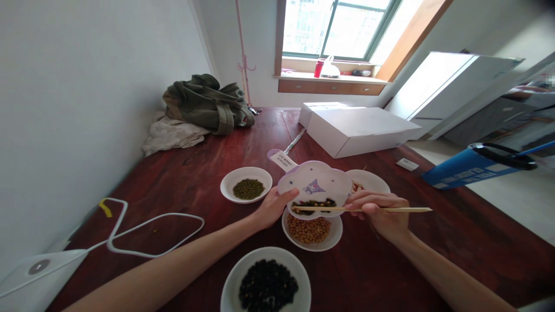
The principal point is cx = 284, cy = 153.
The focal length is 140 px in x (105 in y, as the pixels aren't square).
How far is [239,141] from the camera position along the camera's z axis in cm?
53.5

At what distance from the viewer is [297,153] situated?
507 mm

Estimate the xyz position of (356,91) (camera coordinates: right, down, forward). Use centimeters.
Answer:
(102.6, -117.3, 196.6)

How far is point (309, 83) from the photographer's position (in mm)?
1699

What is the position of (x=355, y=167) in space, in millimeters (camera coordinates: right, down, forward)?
(245, 62, 473)

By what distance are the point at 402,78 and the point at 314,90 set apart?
1106mm

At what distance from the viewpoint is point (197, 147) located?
48.9cm

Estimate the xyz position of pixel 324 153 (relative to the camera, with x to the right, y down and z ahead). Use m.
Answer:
(0.149, 0.002, 0.515)

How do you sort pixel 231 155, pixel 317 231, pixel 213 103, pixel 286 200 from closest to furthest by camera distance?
1. pixel 286 200
2. pixel 317 231
3. pixel 231 155
4. pixel 213 103

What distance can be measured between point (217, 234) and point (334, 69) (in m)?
2.258

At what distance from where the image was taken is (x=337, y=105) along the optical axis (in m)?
0.624

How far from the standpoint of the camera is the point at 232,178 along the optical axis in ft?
1.135

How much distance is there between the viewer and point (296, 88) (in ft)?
5.583

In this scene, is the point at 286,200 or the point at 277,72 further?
the point at 277,72

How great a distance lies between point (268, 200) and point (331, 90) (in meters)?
2.145

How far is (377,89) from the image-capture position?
6.432 ft

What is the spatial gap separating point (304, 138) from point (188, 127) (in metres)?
0.436

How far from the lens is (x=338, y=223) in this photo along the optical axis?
0.902ft

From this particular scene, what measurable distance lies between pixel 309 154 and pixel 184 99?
0.529 metres

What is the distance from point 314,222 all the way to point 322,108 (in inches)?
21.06

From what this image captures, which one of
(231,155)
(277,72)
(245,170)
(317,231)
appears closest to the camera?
(317,231)

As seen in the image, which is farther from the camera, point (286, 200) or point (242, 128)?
point (242, 128)
